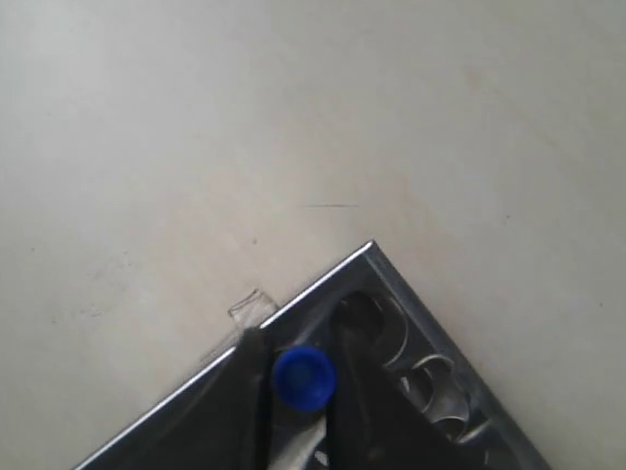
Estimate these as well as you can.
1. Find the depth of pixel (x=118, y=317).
22.9 cm
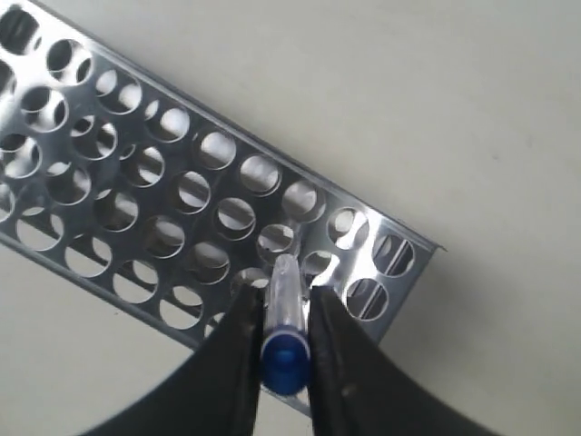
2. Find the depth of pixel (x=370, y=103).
31.0 cm
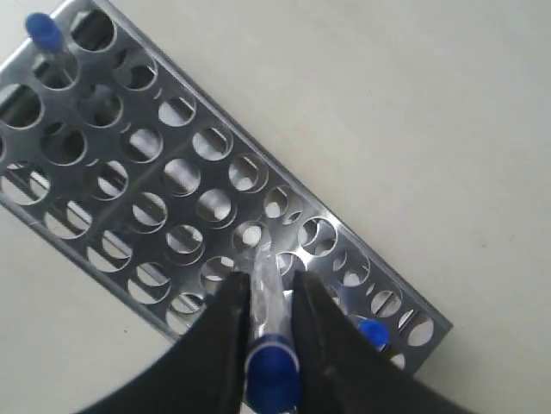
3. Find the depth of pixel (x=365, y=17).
32.6 cm
